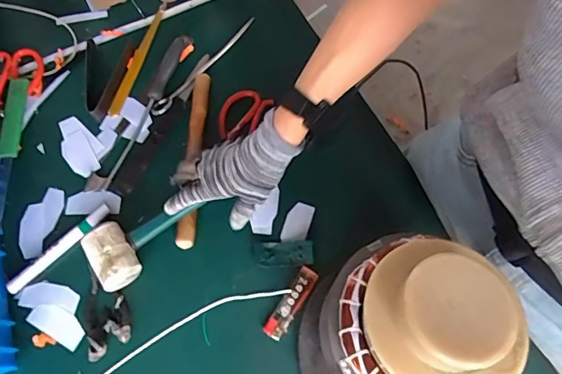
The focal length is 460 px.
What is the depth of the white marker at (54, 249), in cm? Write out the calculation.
Edge pixels: (8, 292), (108, 207)
Actual span across the view ≈ 16.2 cm
Span in pixels = √((108 − 8)² + (292 − 207)²) = 131 px
Depth = focal length × actual span ÷ span in pixels = 460 × 16.2 ÷ 131 = 56.9 cm
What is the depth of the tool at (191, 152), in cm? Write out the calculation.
Edge pixels: (200, 73), (183, 249)
Actual span across the view ≈ 23.6 cm
Span in pixels = √((200 − 183)² + (249 − 73)²) = 177 px
Depth = focal length × actual span ÷ span in pixels = 460 × 23.6 ÷ 177 = 61.3 cm
